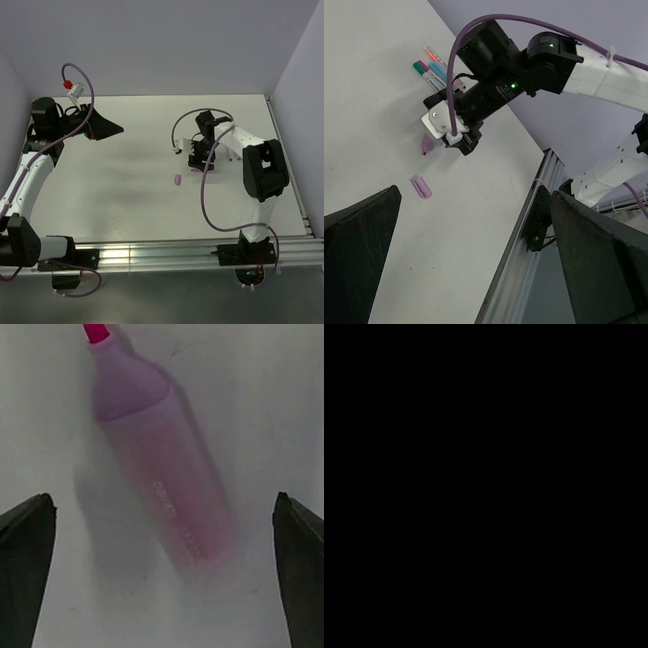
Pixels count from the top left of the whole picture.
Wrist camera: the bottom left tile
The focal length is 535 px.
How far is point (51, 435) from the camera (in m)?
0.162
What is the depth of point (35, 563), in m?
0.131
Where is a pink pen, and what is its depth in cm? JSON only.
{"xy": [153, 458], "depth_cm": 15.7}
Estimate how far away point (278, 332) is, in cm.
14.3
